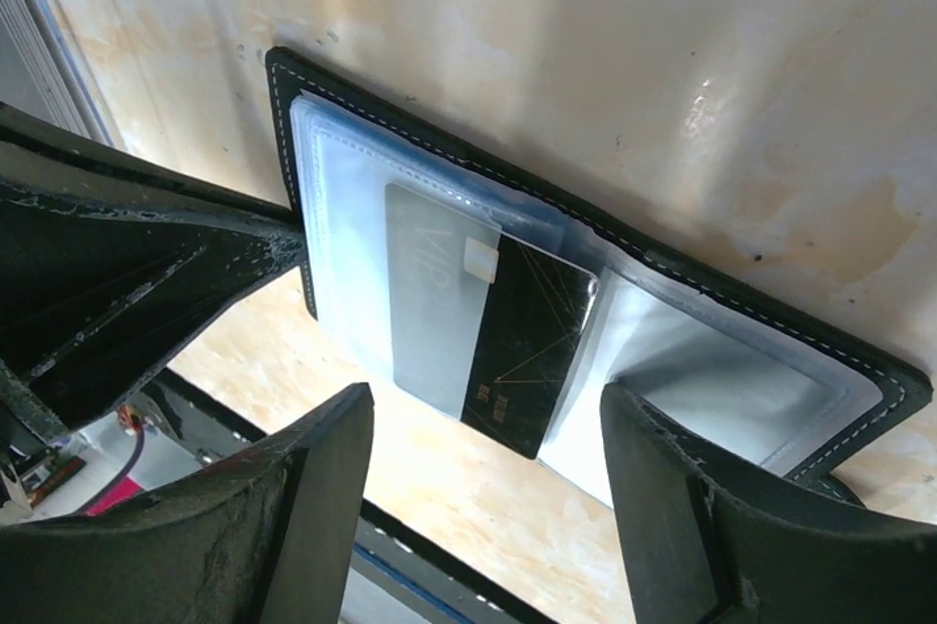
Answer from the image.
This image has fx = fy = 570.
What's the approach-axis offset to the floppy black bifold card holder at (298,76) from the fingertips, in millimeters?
about 46 millimeters
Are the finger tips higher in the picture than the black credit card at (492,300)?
no
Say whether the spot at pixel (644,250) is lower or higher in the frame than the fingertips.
higher
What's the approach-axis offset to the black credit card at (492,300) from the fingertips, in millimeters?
about 12 millimeters
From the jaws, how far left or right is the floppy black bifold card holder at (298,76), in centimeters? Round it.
4 centimeters to the left
